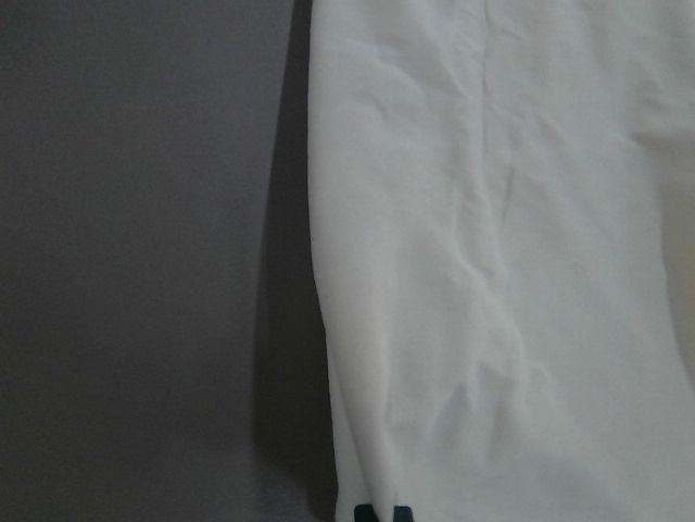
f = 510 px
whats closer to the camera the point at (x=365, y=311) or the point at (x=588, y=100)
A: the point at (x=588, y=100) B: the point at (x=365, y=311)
B

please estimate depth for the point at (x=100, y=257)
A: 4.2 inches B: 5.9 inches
B

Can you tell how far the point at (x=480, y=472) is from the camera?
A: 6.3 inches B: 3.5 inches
A

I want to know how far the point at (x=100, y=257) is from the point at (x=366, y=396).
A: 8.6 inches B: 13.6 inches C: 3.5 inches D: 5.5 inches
C

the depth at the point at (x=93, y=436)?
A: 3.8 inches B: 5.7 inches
B

